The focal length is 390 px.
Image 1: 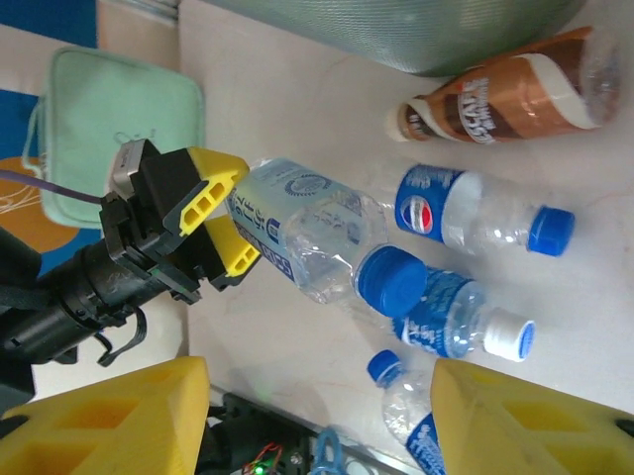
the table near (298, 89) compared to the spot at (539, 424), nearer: spot at (539, 424)
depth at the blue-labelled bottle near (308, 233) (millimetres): 202
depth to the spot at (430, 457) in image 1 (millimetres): 277
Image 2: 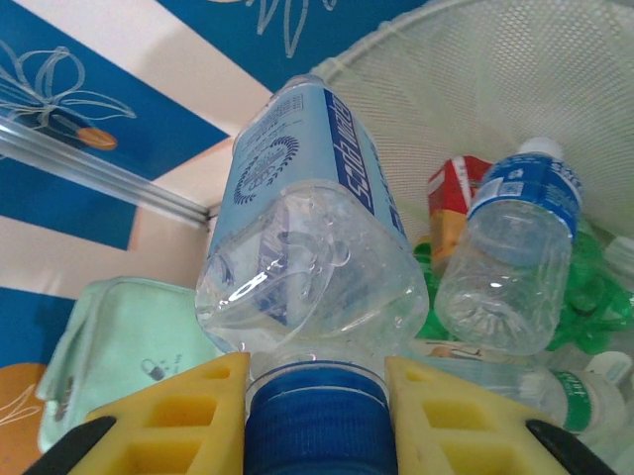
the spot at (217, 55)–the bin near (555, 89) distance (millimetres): 388
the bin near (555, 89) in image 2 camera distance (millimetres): 225
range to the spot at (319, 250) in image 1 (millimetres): 197
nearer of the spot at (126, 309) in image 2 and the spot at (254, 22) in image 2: spot at (254, 22) in image 2
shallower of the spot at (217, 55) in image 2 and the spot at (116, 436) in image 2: spot at (116, 436) in image 2
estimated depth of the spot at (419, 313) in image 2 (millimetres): 109
